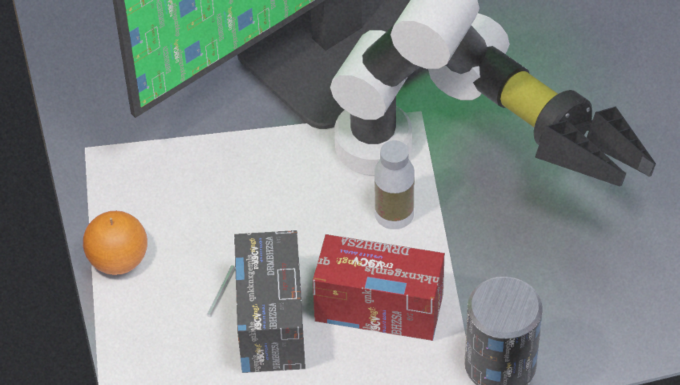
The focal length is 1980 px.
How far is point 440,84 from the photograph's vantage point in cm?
217.9

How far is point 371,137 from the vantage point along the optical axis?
2170 mm

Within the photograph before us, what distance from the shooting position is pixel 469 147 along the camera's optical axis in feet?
7.287

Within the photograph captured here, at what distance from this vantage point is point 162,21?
6.700 ft

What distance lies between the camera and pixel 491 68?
2.132m

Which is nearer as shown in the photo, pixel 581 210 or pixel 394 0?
pixel 581 210

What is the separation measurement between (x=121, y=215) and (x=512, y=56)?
0.514 m

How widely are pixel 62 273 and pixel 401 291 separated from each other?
44.91 inches

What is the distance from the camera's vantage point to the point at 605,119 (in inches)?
83.26

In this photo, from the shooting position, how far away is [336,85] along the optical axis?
2.109 m

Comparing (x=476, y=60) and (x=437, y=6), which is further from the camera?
(x=476, y=60)

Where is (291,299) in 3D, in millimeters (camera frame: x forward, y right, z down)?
(2001, -49, 108)

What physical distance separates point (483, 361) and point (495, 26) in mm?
401

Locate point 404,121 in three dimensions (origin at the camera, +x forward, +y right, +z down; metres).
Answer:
(2.199, 0.072, -0.079)

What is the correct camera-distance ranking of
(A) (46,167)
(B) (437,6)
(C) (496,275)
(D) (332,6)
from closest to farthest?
(B) (437,6) → (C) (496,275) → (D) (332,6) → (A) (46,167)

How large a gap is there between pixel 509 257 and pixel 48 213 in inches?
46.25

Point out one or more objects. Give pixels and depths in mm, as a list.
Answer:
- bottle [394, 186]: 2091 mm

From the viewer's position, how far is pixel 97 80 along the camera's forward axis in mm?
2294
